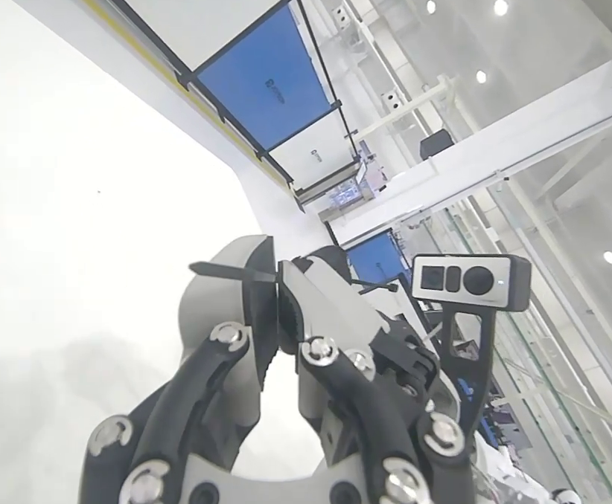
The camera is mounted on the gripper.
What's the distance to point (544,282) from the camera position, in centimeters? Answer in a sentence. In this image, the depth of point (544,282) is roughly 518 cm.
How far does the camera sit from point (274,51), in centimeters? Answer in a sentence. Looking through the camera, point (274,51) is about 245 cm away.
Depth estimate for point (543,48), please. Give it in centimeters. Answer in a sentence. In this image, the depth of point (543,48) is roughly 400 cm.
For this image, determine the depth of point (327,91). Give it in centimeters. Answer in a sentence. The distance between the lens and point (327,91) is 299 cm.
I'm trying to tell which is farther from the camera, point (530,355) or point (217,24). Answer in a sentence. Between point (530,355) and point (217,24), the one lying at greater depth is point (530,355).
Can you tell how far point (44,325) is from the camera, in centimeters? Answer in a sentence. The distance between the lens and point (44,325) is 21 cm.
